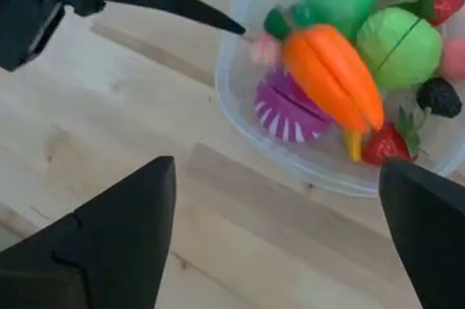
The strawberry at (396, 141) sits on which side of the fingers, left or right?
Right
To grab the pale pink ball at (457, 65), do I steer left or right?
Right
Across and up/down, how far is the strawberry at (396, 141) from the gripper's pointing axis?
0.085m to the right, 0.066m down
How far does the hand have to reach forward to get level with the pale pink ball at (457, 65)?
About 0.173m
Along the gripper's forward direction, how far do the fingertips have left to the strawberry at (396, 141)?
About 0.158m
